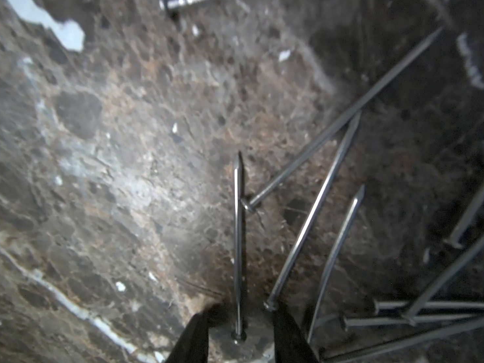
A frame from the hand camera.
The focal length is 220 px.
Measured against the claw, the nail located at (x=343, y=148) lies right.
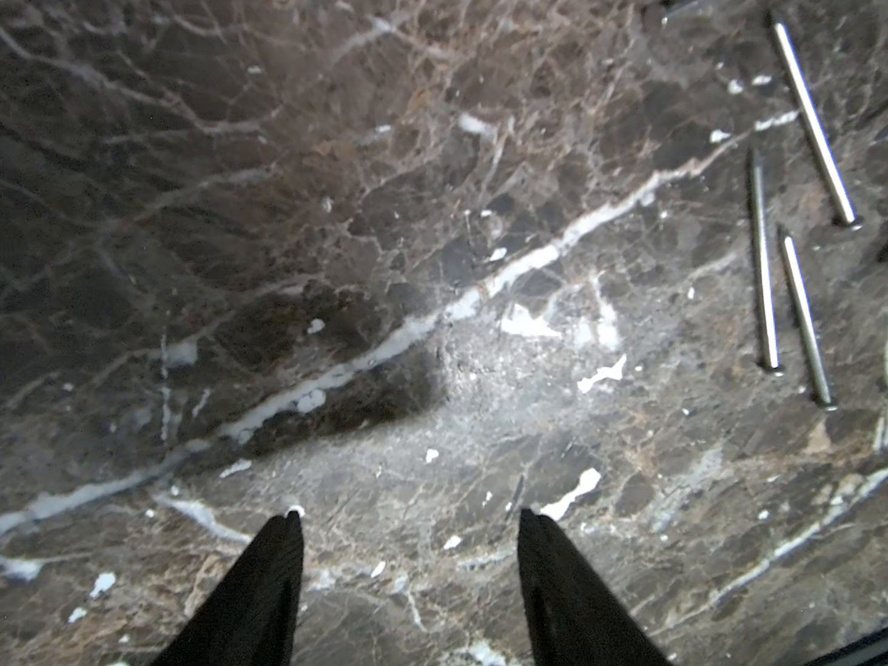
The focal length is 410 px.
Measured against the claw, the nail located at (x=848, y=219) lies right.
